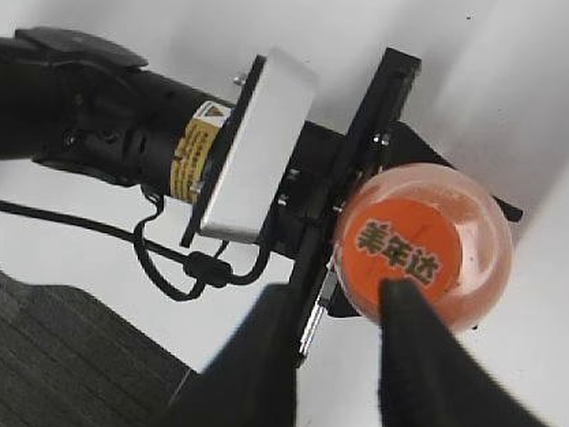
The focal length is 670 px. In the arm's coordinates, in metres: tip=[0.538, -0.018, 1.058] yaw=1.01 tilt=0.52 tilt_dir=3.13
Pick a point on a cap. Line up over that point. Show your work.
Cap: pixel (405, 248)
Going straight down, the gripper lands at: (393, 293)
Offset right in the picture ≈ 0.003 m
Offset up in the picture ≈ 0.012 m
Picture right, in the arm's axes = (cos(yaw), sin(yaw)) = (cos(1.01), sin(1.01)) = (0.532, 0.847)
Picture up, in the arm's axes = (-sin(yaw), cos(yaw)) = (-0.847, 0.532)
Move = offset right * picture right + offset up * picture up = 0.003 * (0.532, 0.847) + 0.012 * (-0.847, 0.532) = (-0.009, 0.009) m
Goal = tip + move = (0.538, -0.018) + (-0.009, 0.009) = (0.529, -0.009) m
Distance to move = sqrt((-0.009)^2 + 0.009^2) = 0.013 m
Lined up before moving (within 0.02 m)? 0.013 < 0.02, so yes
